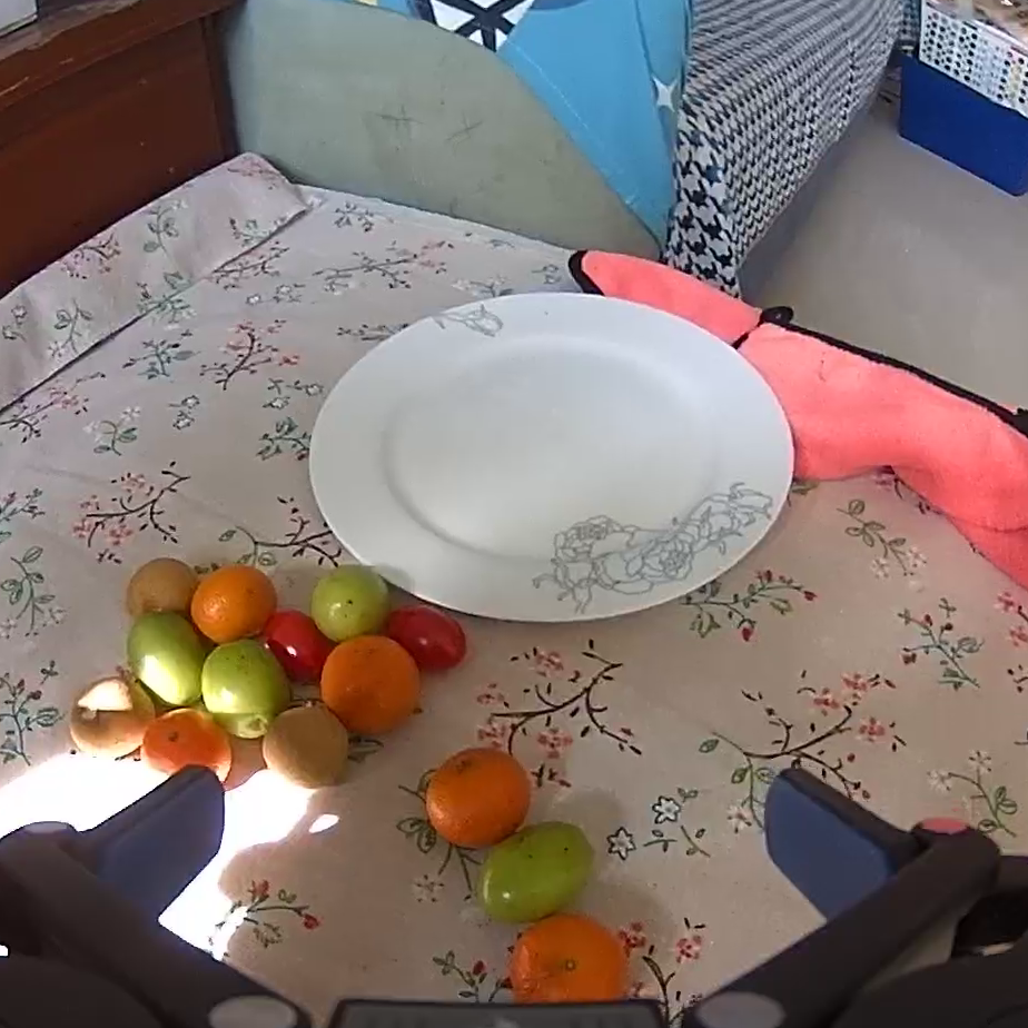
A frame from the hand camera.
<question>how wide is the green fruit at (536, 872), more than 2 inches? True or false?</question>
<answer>false</answer>
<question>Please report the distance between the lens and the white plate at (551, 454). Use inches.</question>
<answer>14.0 inches</answer>
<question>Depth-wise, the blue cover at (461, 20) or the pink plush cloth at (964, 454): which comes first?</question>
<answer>the pink plush cloth</answer>
